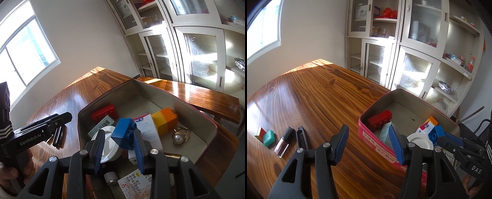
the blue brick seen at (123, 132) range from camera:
113 millimeters.
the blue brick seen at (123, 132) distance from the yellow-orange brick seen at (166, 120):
87 millimeters.
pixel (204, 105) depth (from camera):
502 millimeters.
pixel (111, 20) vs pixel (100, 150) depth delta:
1096 millimeters.
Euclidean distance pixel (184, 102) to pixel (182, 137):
55 millimeters.
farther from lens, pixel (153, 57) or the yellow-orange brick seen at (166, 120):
Pixel (153, 57).
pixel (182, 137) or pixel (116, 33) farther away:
Pixel (116, 33).
